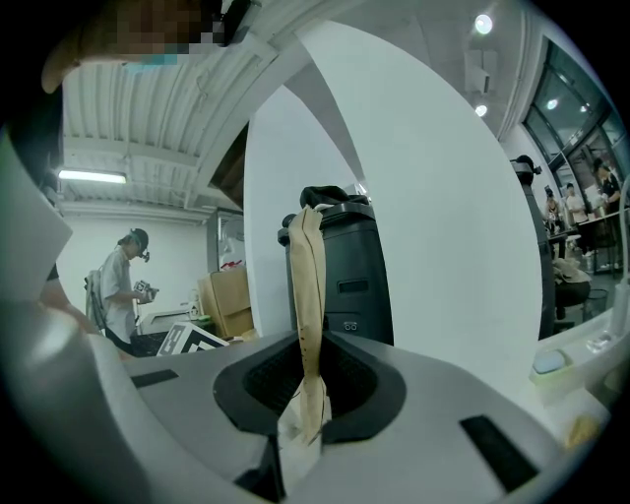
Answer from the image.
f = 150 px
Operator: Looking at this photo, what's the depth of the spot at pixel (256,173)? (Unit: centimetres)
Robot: 94.5 centimetres, roughly.
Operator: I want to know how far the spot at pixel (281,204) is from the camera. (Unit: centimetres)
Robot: Close to 108.0 centimetres.
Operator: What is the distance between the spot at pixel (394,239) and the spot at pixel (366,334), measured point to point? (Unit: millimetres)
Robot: Roughly 475 millimetres.
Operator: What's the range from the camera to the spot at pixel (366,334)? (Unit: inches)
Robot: Depth: 20.3 inches.
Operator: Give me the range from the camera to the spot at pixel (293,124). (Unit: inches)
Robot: Approximately 57.8 inches.
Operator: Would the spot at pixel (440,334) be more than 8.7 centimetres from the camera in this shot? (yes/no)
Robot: Yes.
